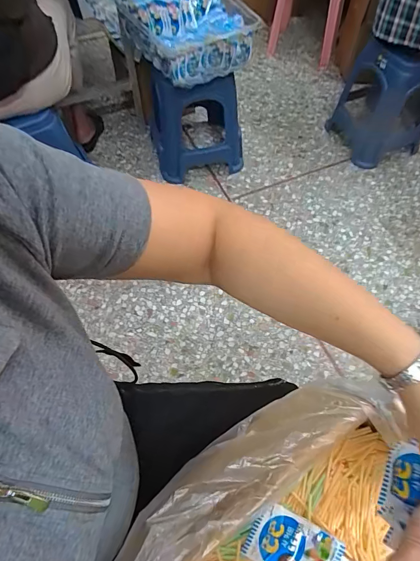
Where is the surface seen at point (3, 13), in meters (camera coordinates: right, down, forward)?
(-0.481, -0.615, 0.941)

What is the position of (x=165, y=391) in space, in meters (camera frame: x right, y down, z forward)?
(-0.073, 0.194, 0.565)

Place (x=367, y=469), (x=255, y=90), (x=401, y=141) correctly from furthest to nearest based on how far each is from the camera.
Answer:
(x=255, y=90)
(x=401, y=141)
(x=367, y=469)

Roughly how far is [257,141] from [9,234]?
5.630ft

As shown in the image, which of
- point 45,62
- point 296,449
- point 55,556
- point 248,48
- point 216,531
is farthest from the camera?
point 248,48

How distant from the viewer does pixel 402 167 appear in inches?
64.33

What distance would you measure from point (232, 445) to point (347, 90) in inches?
78.89

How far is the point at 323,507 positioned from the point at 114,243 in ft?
1.30

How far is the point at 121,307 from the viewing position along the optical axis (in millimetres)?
1257

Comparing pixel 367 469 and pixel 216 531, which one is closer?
pixel 216 531

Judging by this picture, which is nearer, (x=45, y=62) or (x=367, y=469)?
(x=367, y=469)

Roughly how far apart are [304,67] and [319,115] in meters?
0.39

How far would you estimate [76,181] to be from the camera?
238mm

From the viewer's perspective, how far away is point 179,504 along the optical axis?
338 mm

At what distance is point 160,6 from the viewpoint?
1.19 m

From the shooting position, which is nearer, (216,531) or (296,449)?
(216,531)

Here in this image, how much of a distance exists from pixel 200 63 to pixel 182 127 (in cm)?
59.0

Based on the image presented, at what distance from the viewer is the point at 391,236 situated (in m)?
1.42

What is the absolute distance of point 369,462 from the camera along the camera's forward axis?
40.3cm

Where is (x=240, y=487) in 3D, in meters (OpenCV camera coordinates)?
(0.035, 0.228, 0.340)

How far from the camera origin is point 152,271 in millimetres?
314

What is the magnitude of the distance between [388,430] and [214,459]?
0.21 m

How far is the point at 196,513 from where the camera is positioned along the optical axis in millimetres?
337
